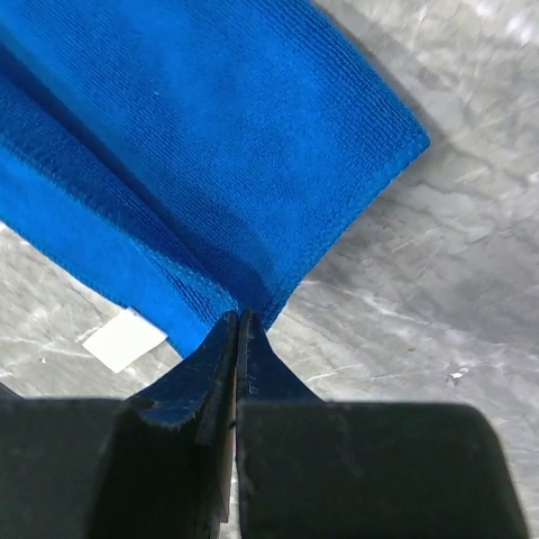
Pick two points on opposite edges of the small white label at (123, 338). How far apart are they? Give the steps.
Actual size ≈ 2.7 cm
Edge pixels: (110, 320), (137, 357)
Size in pixels = sqrt((137 - 110)^2 + (357 - 320)^2) = 46 px
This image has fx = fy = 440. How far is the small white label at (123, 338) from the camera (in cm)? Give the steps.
Distance = focal length * actual size / size in pixels = 440 * 2.7 / 46 = 25.8 cm
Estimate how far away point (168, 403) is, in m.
0.075
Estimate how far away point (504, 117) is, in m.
0.126
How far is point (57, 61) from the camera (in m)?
0.164
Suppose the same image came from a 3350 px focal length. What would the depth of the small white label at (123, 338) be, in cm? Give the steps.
Distance = focal length * actual size / size in pixels = 3350 * 2.7 / 46 = 196.6 cm
